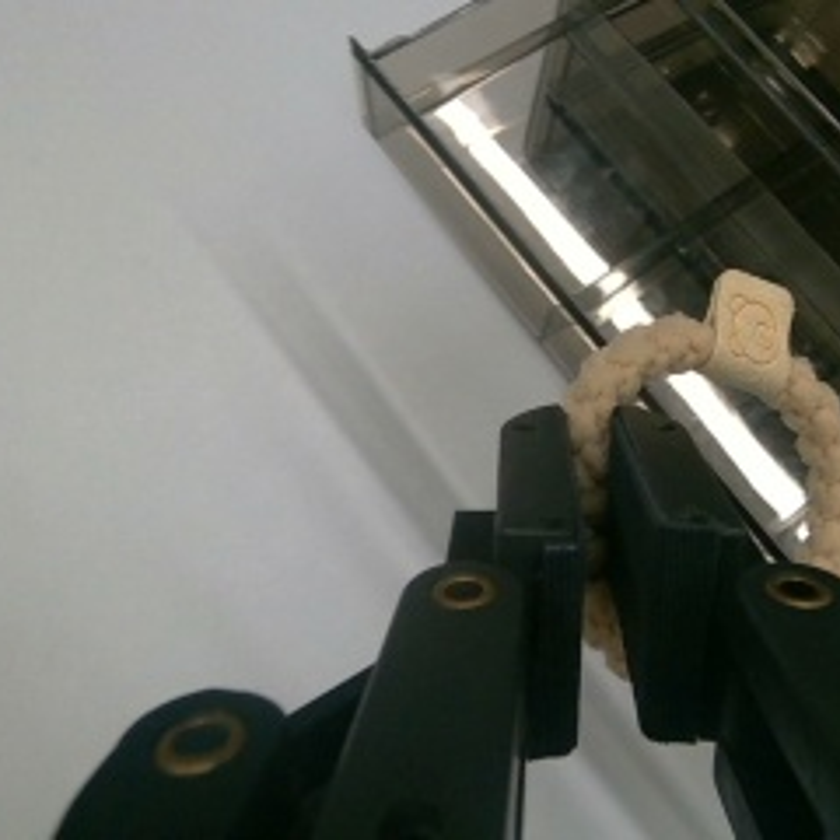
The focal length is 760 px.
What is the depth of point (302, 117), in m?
0.282
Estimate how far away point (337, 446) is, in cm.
24.3
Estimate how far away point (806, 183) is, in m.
0.188
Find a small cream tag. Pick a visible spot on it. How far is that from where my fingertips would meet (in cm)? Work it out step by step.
Where the fingertips would meet: pixel (583, 464), depth ~ 11.2 cm
Small cream tag: pixel (750, 316), depth ~ 9.7 cm
Ahead = object depth - fingertip depth = 9.7 - 11.2 = -1.5 cm
Right of the fingertips ~ 2.0 cm
Down from the fingertips ~ -2.0 cm
Total distance = sqrt(ahead**2 + right**2 + down**2) = sqrt((-1.5)**2 + 2.0**2 + (-2.0)**2) = 3.2 cm
